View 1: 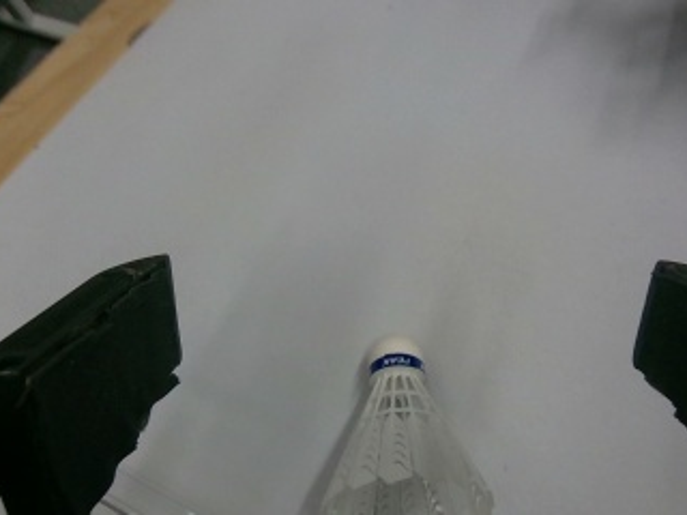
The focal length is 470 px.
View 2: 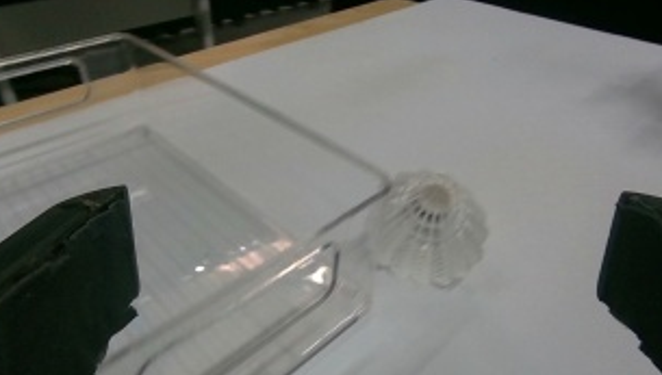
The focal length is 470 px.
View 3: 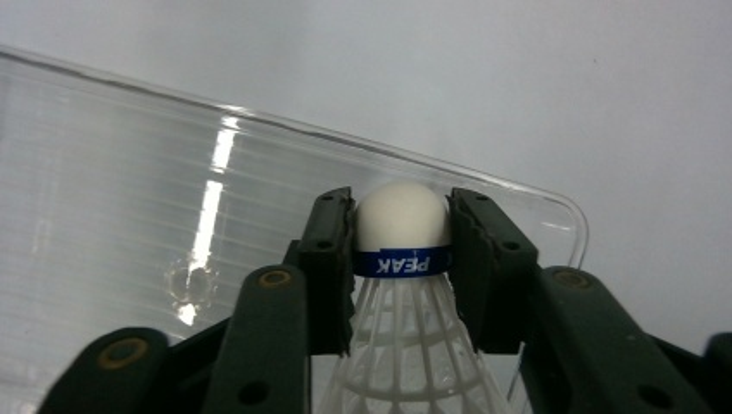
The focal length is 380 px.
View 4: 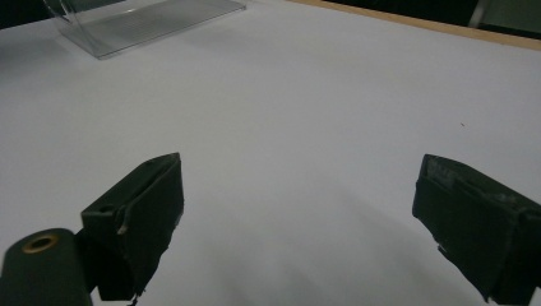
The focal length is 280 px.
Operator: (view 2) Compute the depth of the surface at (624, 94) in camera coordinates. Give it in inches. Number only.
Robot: 18.1
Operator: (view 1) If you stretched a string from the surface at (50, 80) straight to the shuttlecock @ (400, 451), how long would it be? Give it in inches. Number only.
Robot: 16.4
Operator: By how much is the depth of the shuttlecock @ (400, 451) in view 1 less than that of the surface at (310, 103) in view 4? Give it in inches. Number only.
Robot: 1.8
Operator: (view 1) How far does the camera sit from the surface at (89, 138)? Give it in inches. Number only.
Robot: 13.2
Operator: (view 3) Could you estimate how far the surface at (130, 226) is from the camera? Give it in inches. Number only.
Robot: 6.8
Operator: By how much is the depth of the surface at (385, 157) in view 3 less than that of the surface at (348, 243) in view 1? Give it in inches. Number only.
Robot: 3.7
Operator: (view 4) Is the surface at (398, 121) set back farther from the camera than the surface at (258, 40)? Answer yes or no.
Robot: No.
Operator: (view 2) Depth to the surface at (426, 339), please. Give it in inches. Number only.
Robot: 9.0
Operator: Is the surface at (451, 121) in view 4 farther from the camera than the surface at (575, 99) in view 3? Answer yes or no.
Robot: Yes.
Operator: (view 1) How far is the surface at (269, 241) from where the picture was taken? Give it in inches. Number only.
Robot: 10.8
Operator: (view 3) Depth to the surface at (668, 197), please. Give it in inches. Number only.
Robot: 7.0
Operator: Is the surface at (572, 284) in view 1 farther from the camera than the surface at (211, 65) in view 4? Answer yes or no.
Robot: No.
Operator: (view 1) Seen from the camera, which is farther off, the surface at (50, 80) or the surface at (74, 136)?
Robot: surface at (50, 80)
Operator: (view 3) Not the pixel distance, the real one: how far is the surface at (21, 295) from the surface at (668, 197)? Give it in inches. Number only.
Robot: 12.3
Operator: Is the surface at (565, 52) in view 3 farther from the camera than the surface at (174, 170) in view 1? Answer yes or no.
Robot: No.
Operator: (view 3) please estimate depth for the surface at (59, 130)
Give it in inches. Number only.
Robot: 6.6
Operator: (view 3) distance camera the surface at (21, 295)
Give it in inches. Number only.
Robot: 6.9
